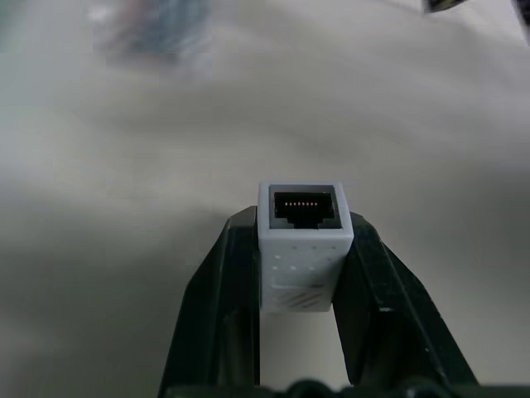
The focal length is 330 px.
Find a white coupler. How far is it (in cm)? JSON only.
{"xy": [299, 240], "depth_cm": 6.9}
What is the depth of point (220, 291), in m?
0.061
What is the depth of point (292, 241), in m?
0.069
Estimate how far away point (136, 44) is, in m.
0.155
